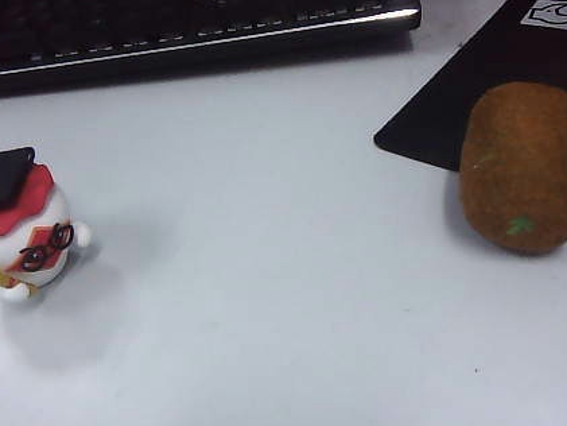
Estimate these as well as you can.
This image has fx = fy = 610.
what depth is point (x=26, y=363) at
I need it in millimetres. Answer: 250 millimetres
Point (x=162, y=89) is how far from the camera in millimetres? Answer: 402 millimetres
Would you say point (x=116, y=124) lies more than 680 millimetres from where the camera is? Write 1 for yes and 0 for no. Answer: 0
